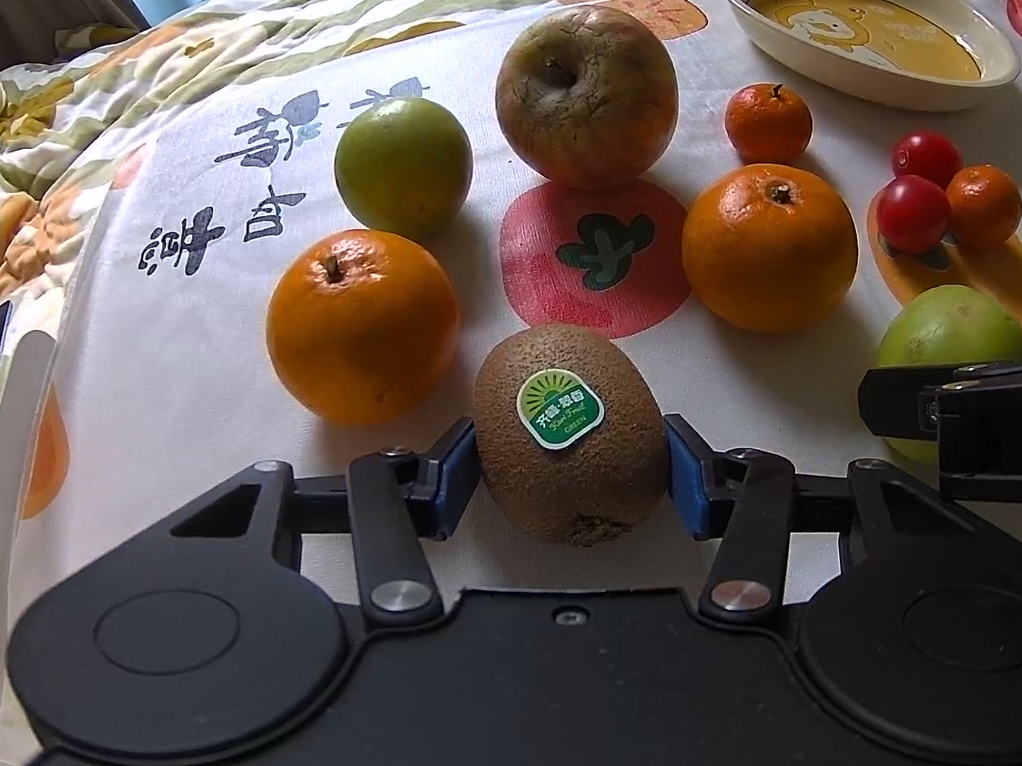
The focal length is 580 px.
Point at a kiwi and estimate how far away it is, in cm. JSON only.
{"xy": [596, 487], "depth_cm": 12.3}
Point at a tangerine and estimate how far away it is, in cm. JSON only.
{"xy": [364, 319], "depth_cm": 15.0}
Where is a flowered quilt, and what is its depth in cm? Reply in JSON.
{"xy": [304, 17], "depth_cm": 86.1}
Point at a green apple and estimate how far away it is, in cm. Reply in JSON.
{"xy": [403, 167], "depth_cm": 19.9}
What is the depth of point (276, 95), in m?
0.319
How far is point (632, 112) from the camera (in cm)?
19.2
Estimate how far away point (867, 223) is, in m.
0.218
